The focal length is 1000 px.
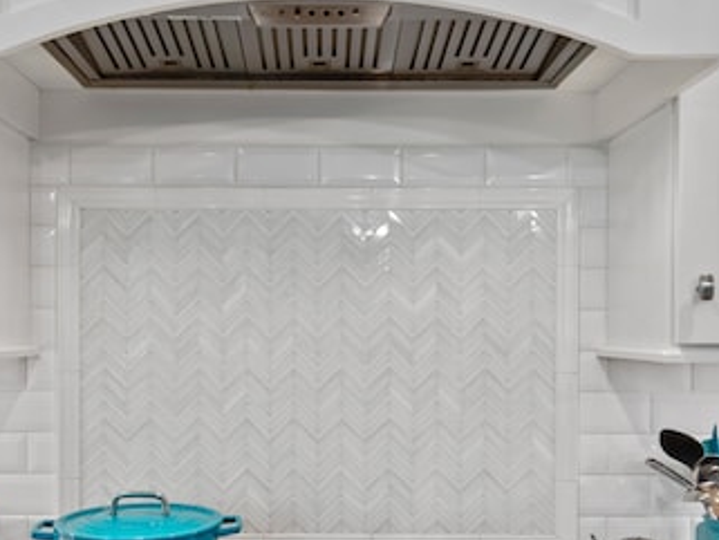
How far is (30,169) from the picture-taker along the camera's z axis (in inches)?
79.0

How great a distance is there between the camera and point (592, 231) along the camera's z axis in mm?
2055

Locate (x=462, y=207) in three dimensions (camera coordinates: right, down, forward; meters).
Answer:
(0.21, -0.12, 2.05)

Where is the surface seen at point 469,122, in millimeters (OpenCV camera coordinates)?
(219, -295, 2051)

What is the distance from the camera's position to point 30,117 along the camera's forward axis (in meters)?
1.95

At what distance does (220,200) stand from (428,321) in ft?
1.60

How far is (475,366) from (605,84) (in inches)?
23.7

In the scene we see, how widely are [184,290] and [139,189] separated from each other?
22 centimetres

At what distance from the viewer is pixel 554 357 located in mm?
2048

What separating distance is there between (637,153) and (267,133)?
2.33 feet

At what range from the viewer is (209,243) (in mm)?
2024

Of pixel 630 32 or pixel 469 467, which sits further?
pixel 469 467

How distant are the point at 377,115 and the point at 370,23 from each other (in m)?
0.41

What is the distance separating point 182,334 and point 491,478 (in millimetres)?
695

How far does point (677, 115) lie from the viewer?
168 cm

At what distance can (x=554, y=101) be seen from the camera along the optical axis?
2.06 m

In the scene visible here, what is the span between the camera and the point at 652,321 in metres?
1.76

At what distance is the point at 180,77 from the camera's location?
1.97 m

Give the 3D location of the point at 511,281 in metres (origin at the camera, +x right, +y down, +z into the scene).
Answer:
(0.31, 0.02, 2.05)
